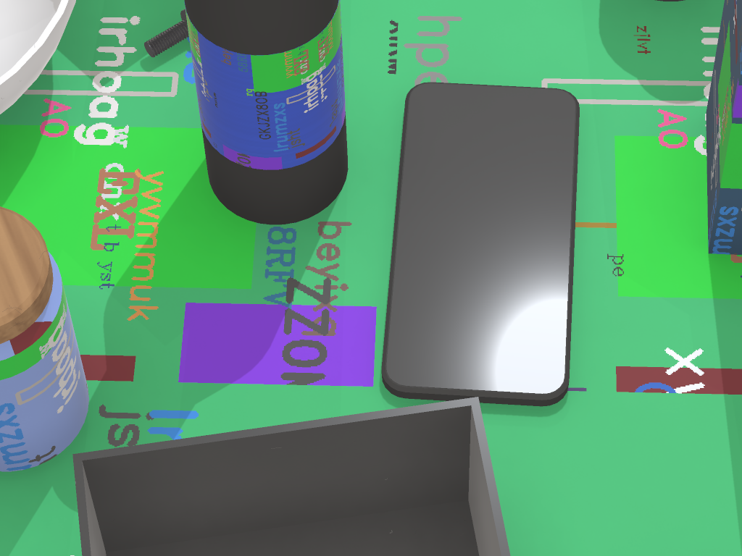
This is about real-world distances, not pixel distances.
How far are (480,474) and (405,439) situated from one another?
0.107 ft

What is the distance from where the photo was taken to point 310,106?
3.066 feet

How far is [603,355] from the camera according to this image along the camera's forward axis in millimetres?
957

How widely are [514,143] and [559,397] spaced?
0.404 feet

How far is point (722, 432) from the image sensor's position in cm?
93.7

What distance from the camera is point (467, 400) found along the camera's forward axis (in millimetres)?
859

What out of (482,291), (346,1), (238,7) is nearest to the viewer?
(238,7)

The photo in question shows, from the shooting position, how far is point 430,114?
101.5 centimetres

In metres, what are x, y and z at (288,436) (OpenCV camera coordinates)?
(-0.030, 0.057, 0.856)

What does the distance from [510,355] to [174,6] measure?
0.778ft

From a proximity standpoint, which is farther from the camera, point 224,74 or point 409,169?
point 409,169

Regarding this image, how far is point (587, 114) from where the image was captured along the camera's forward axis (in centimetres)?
102.3

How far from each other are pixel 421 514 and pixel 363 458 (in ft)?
0.165

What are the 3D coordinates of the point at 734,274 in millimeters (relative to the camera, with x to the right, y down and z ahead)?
(150, -1, 977)

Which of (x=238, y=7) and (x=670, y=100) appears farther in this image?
(x=670, y=100)

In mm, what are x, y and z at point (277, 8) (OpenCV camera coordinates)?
(-35, -100, 878)

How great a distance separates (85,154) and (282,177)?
0.101 m

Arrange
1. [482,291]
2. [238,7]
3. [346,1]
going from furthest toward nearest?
[346,1] → [482,291] → [238,7]

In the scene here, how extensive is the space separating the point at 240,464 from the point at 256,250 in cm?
14.4

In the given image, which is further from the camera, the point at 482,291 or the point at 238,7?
the point at 482,291

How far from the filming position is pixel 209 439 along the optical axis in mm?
852

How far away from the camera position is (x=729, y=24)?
933 mm

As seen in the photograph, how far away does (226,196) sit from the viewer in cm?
99.2
